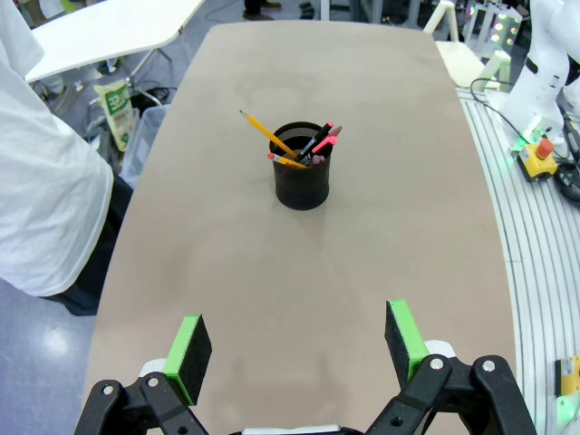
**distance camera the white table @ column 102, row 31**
88.4 cm

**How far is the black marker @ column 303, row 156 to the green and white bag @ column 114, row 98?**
162.9 cm

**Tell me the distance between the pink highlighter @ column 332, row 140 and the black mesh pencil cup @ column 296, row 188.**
8.3 cm

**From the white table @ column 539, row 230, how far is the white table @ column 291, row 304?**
58.8 cm

